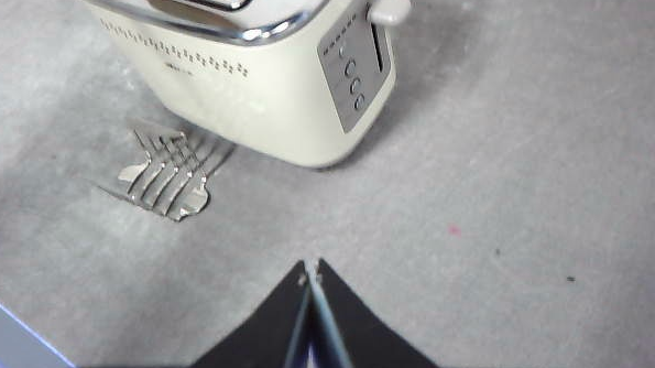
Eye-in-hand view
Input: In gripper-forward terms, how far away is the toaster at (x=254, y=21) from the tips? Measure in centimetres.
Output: The toaster at (x=254, y=21): 23.9 centimetres.
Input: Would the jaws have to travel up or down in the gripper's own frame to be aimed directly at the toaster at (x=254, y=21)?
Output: Shift up.
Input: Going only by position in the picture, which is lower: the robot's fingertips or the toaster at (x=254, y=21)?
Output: In the picture, the robot's fingertips appear lower than the toaster at (x=254, y=21).
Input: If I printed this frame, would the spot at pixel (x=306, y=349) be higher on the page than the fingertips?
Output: No.
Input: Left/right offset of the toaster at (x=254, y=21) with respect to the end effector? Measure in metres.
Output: I'd say 0.038 metres to the left.
